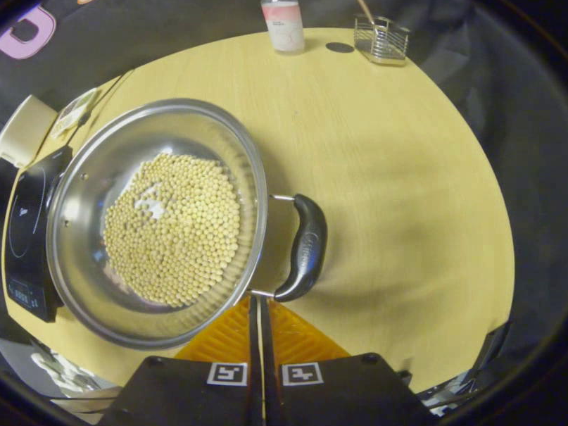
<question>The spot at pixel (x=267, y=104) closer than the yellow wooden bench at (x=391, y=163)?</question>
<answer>nope</answer>
